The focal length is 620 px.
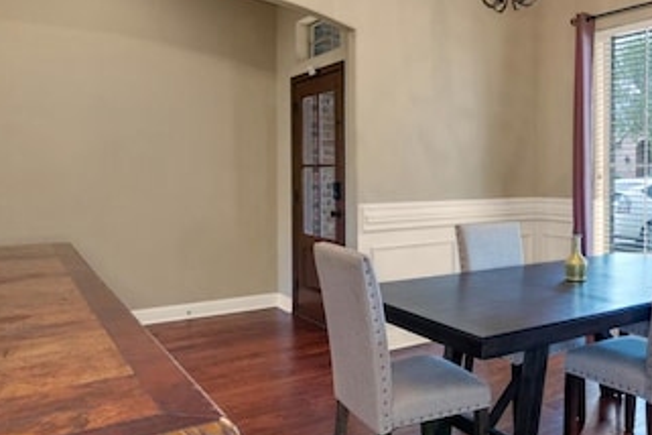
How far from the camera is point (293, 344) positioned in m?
4.82

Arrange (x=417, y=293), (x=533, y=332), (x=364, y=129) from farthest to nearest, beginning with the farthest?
(x=364, y=129) → (x=417, y=293) → (x=533, y=332)

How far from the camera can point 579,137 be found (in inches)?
174

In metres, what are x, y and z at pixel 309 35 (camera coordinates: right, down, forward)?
(-0.12, -1.62, 5.51)

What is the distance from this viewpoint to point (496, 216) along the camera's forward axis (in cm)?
498

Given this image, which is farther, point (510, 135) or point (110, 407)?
point (510, 135)

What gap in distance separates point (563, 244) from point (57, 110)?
4156mm

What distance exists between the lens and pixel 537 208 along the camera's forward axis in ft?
16.5

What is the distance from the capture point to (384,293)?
2.73m

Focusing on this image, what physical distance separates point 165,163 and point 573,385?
402cm

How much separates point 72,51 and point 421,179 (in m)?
2.96

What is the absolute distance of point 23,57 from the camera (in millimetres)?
5170

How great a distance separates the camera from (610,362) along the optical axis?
2.49 metres

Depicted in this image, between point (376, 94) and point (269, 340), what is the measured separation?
80.9 inches

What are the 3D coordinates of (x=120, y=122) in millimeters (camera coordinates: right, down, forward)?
(-1642, -796, 5494)

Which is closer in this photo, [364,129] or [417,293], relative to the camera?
[417,293]

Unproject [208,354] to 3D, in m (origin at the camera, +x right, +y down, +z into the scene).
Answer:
(-0.79, 0.96, 4.67)

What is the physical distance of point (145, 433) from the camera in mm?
815

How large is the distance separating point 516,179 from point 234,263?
8.85ft

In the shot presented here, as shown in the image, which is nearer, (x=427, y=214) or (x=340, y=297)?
(x=340, y=297)

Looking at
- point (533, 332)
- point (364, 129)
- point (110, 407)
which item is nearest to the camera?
point (110, 407)

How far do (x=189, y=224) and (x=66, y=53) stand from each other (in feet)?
5.48

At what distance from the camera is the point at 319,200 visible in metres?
5.35
